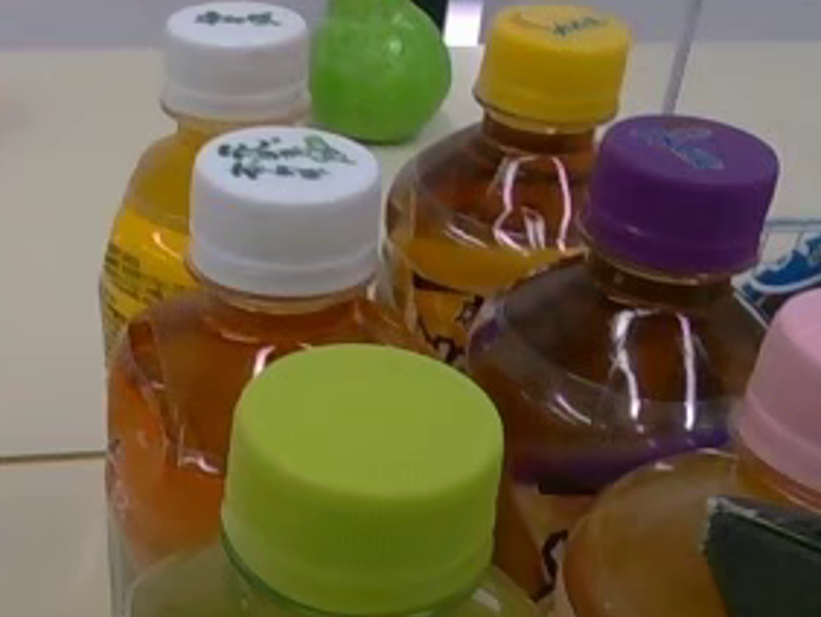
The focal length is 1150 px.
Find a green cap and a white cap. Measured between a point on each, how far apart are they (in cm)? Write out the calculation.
Green cap: at (362, 446), depth ≈ 12.2 cm
White cap: at (283, 199), depth ≈ 17.0 cm
Gap across the image ≈ 3.6 cm
Depth gap = 17.0 − 12.2 = 4.8 cm
Straight-line distance = √(gap across the image² + depth gap²) = √(3.6² + 4.8²) = 6.0 cm
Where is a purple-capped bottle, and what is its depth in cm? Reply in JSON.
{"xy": [612, 359], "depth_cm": 19.5}
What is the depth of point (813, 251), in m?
0.335
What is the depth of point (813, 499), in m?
0.141
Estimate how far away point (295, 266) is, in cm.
17.4
